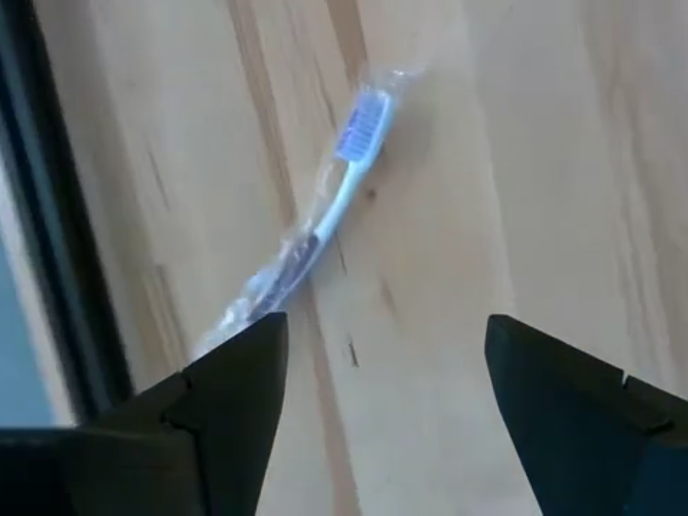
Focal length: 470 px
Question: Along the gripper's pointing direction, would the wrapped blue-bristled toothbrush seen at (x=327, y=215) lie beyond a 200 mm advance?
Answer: no

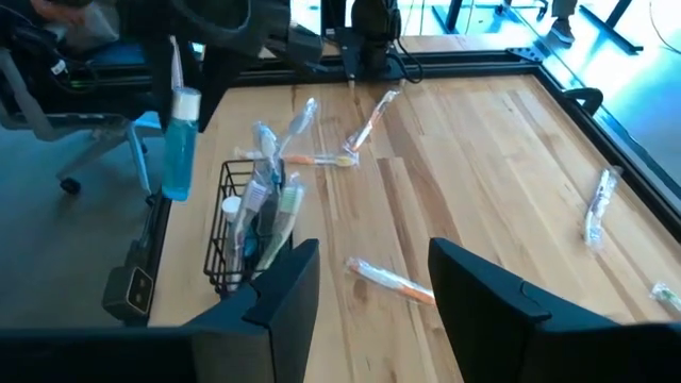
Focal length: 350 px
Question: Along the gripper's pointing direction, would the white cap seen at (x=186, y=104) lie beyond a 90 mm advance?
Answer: yes

